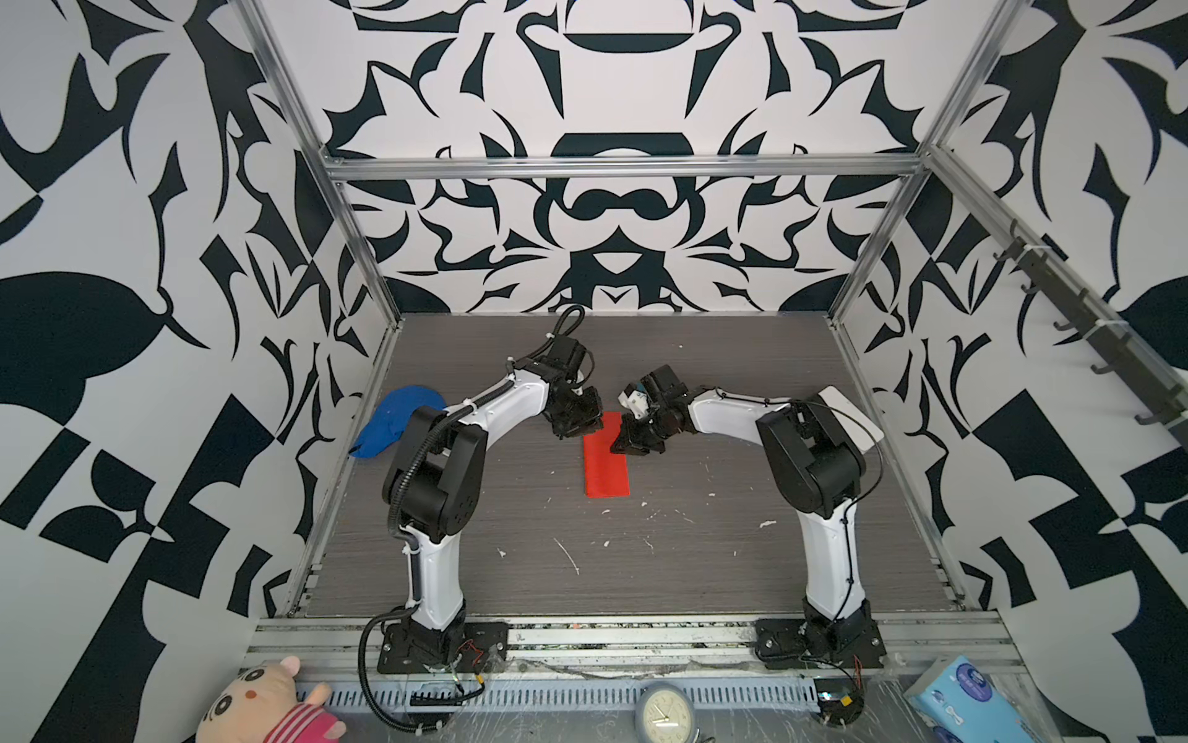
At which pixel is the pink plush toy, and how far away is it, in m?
(266, 702), 0.643 m
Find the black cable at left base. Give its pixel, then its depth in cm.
(358, 652), 70.2 cm
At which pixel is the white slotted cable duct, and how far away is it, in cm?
(531, 693), 71.5 cm
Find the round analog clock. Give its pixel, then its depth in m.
(665, 711), 0.663 m
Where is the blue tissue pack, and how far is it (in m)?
(955, 701), 0.664 m
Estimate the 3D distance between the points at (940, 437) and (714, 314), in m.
0.570
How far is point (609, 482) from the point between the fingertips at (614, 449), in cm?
7.3
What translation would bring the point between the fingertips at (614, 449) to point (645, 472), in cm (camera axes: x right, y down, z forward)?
6.4, 4.2, -2.8
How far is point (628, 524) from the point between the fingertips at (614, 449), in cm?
15.7
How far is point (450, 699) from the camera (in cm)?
73.4
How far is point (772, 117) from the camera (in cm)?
89.9
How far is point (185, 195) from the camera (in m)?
0.644
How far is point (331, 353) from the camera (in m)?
1.006
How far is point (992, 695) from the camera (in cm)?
66.7
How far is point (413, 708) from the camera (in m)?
0.715
